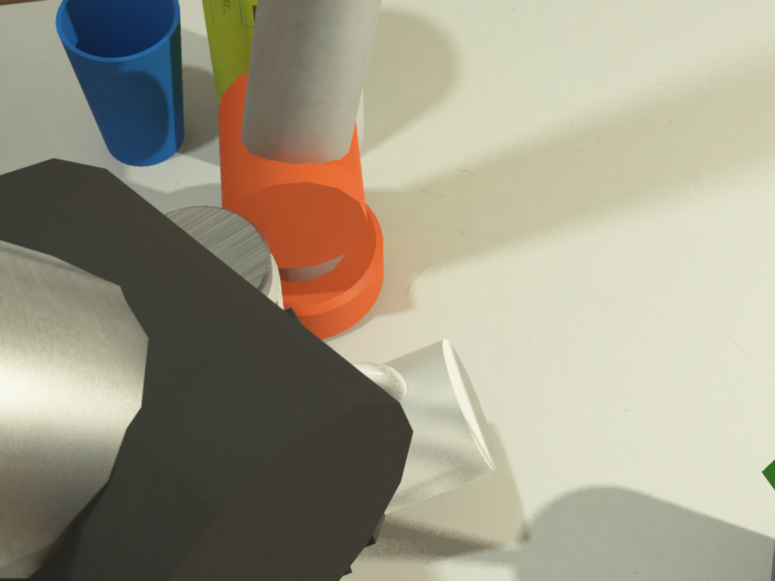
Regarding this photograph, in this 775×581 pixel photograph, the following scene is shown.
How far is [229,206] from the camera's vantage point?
0.721 meters

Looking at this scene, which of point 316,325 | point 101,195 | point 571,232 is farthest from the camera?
point 571,232

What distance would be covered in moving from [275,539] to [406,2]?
64.5 centimetres

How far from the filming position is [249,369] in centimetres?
36.3

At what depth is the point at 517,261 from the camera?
0.847 metres

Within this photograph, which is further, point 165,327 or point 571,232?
point 571,232

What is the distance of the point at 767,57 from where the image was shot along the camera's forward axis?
93.6 centimetres

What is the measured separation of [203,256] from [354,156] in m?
0.343

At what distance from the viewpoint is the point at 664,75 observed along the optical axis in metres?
0.928

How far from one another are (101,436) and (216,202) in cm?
53.8

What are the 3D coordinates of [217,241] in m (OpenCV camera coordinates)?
(-0.081, -0.023, 0.689)

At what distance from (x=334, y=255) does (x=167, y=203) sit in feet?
0.516

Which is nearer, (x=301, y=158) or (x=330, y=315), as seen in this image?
(x=301, y=158)

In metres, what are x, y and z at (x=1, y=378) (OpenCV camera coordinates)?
(-0.084, 0.019, 0.316)

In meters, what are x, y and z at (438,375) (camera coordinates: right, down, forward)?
(0.023, 0.039, 0.665)

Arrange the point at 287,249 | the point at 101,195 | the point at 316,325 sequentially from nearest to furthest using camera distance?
the point at 101,195, the point at 287,249, the point at 316,325

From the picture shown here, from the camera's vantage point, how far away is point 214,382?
356 mm

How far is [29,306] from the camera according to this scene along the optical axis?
33.1 cm

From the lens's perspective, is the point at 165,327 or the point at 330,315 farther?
the point at 330,315

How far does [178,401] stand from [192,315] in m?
0.029

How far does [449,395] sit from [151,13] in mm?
330

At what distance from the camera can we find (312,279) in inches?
31.40

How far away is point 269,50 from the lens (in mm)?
661
